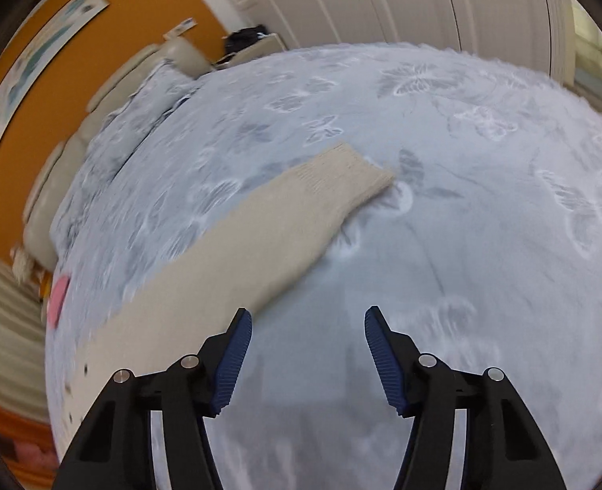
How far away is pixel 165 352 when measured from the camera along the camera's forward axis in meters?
0.240

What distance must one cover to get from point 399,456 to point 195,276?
272 mm

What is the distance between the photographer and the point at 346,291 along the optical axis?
187mm

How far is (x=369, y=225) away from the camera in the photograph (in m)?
0.206

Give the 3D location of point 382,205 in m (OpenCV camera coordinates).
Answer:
(0.072, -0.036, 0.211)

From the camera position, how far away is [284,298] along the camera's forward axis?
0.208 meters

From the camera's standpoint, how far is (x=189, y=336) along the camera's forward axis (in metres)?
0.235

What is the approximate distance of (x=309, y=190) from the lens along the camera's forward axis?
24.8 cm

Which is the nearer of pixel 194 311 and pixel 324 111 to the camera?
pixel 194 311

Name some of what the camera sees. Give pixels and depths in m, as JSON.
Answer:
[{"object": "grey butterfly-print cover", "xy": [486, 223], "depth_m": 0.158}]

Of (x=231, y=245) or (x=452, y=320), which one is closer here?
(x=452, y=320)

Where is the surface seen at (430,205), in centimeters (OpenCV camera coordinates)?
(11.0, -3.5, 18.9)

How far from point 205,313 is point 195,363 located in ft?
0.589

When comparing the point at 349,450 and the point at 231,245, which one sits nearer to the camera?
the point at 349,450

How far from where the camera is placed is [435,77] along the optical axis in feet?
0.908

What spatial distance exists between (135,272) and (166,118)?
0.956 meters

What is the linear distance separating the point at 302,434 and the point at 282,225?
0.189 m

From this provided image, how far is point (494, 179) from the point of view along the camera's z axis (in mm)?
169
